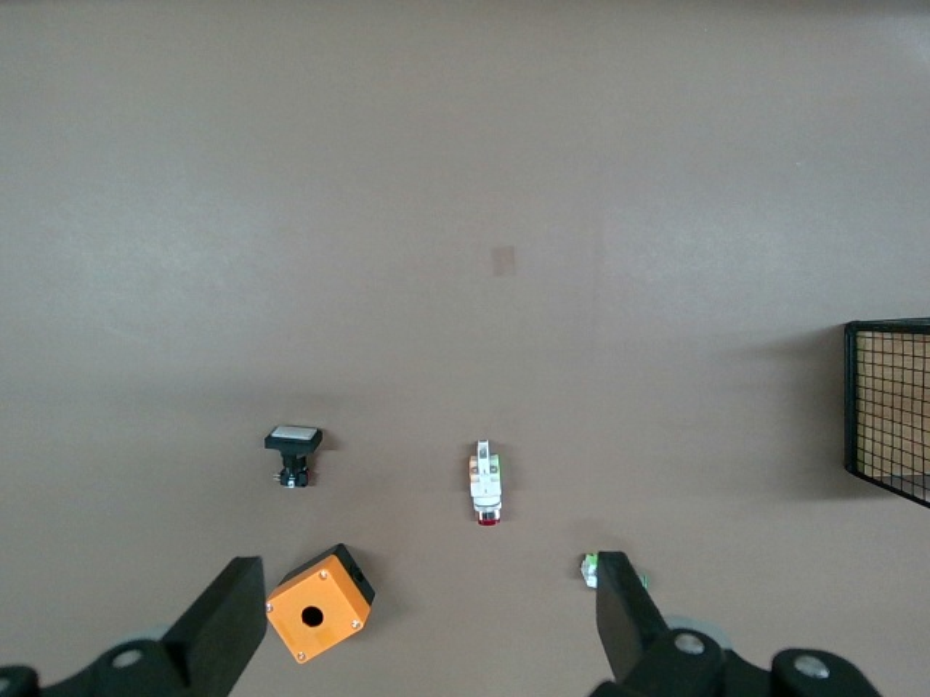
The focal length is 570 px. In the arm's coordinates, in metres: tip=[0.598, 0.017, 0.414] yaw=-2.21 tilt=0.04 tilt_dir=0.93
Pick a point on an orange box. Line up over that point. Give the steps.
Orange box: pixel (321, 603)
Going straight down, the gripper lands at: (474, 379)
Gap right in the picture ~ -0.149 m
Gap up in the picture ~ -0.207 m
Picture right, in the arm's axes = (cos(yaw), sin(yaw)) = (cos(-2.21), sin(-2.21)) = (-0.597, -0.803)
Picture up, in the arm's axes = (-sin(yaw), cos(yaw)) = (0.803, -0.597)
Move = gap right * picture right + gap up * picture up = -0.149 * (-0.597, -0.803) + (-0.207) * (0.803, -0.597) = (-0.077, 0.243) m
New position = tip + move = (0.598, 0.017) + (-0.077, 0.243) = (0.521, 0.260) m
Length of the move = sqrt((-0.077)**2 + 0.243**2) = 0.255 m
Lined up to begin with (within 0.02 m)? 0.255 >= 0.02, so no
